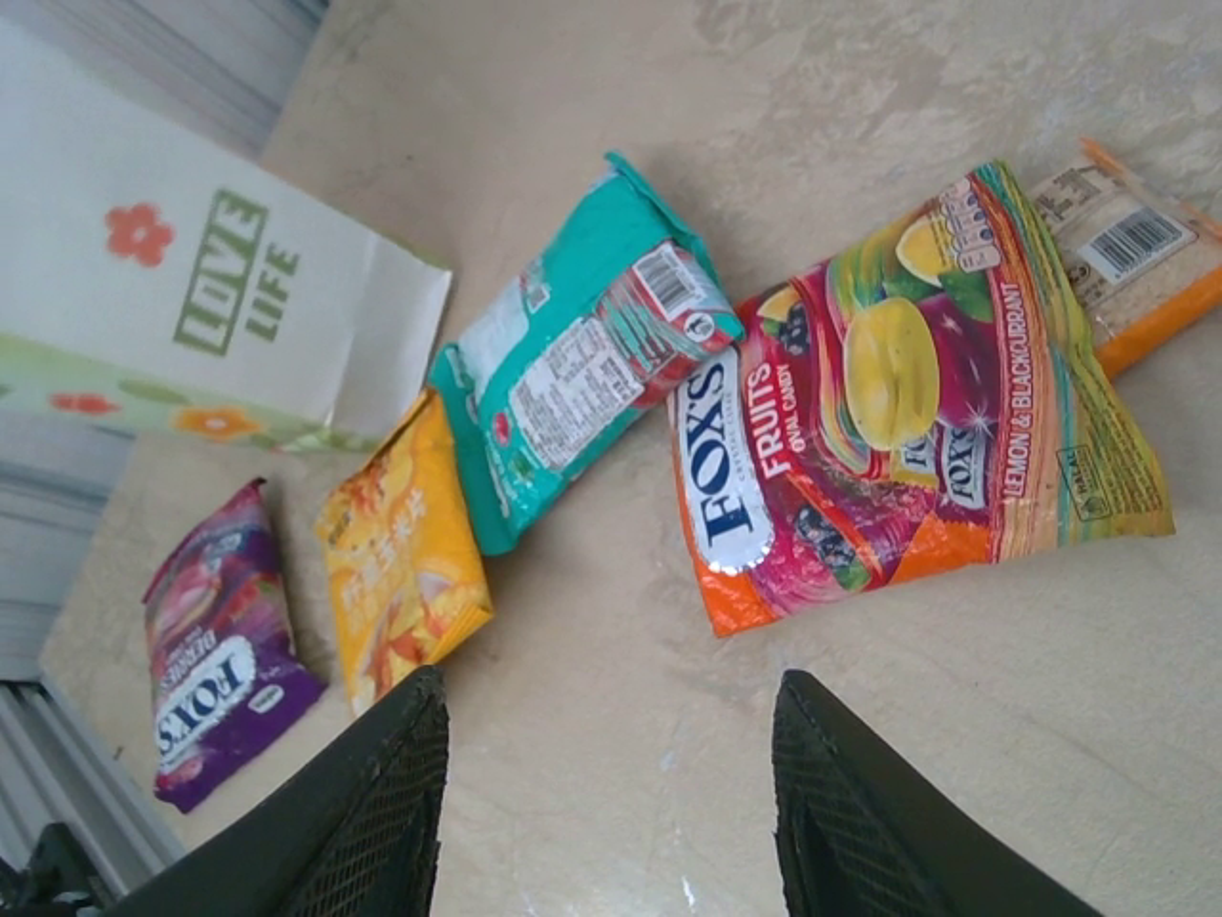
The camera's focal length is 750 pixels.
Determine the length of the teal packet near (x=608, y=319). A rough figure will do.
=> 15 cm.
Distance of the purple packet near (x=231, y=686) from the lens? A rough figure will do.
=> 41 cm.
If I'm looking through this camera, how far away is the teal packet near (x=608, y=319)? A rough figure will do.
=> 32 cm.
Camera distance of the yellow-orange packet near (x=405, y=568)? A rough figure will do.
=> 36 cm.
